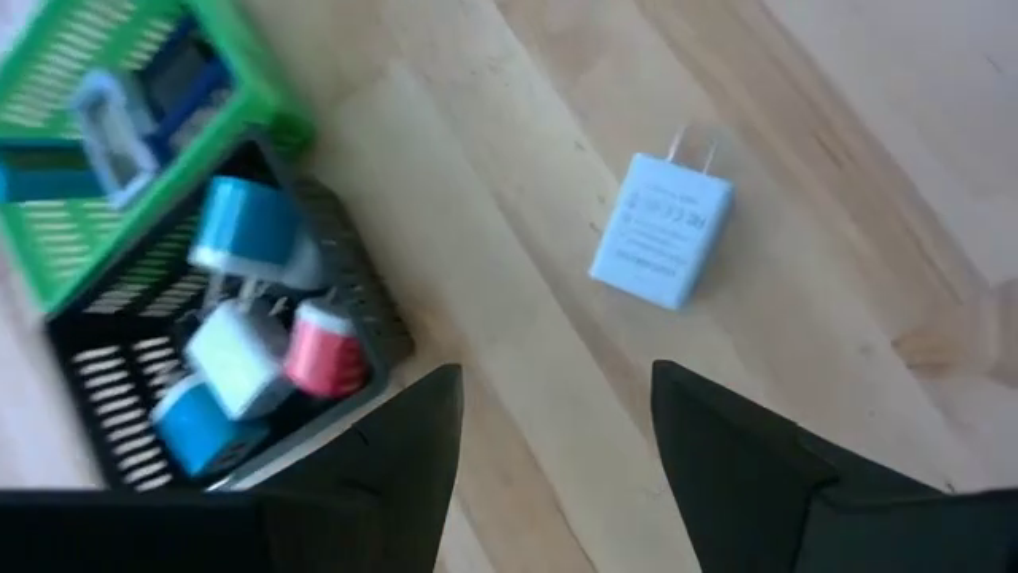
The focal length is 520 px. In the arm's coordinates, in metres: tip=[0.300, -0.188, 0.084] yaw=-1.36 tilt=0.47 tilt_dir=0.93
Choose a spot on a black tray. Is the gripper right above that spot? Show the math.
Black tray: pixel (358, 311)
Spot straight below the gripper: (619, 338)
Error right in the image ≈ -0.086 m
Error up in the image ≈ 0.012 m
Image right, in the arm's axes = (cos(yaw), sin(yaw)) = (cos(-1.36), sin(-1.36)) = (0.209, -0.978)
Image up, in the arm's axes = (-sin(yaw), cos(yaw)) = (0.978, 0.209)
Move = error right * image right + error up * image up = -0.086 * (0.209, -0.978) + 0.012 * (0.978, 0.209) = (-0.006, 0.087) m
Target = tip + move = (0.300, -0.188) + (-0.006, 0.087) = (0.294, -0.101) m
Distance to move = sqrt((-0.006)^2 + 0.087^2) = 0.087 m
Lined up (within 0.02 m)? 0.087 >= 0.02, so no
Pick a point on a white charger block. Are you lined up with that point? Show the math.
White charger block: pixel (664, 231)
Spot straight below the gripper: (619, 338)
Error right in the image ≈ 0.017 m
Error up in the image ≈ 0.038 m
Image right, in the arm's axes = (cos(yaw), sin(yaw)) = (cos(-1.36), sin(-1.36)) = (0.209, -0.978)
Image up, in the arm's axes = (-sin(yaw), cos(yaw)) = (0.978, 0.209)
Move = error right * image right + error up * image up = 0.017 * (0.209, -0.978) + 0.038 * (0.978, 0.209) = (0.041, -0.009) m
Target = tip + move = (0.300, -0.188) + (0.041, -0.009) = (0.341, -0.197) m
Distance to move = sqrt(0.041^2 + (-0.009)^2) = 0.042 m
Lined up (within 0.02 m)? 0.042 >= 0.02, so no
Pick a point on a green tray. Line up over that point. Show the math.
Green tray: pixel (239, 109)
Spot straight below the gripper: (619, 338)
Error right in the image ≈ -0.133 m
Error up in the image ≈ 0.088 m
Image right, in the arm's axes = (cos(yaw), sin(yaw)) = (cos(-1.36), sin(-1.36)) = (0.209, -0.978)
Image up, in the arm's axes = (-sin(yaw), cos(yaw)) = (0.978, 0.209)
Move = error right * image right + error up * image up = -0.133 * (0.209, -0.978) + 0.088 * (0.978, 0.209) = (0.058, 0.148) m
Target = tip + move = (0.300, -0.188) + (0.058, 0.148) = (0.358, -0.040) m
Distance to move = sqrt(0.058^2 + 0.148^2) = 0.159 m
Lined up to begin with (within 0.02 m)? 0.159 >= 0.02, so no
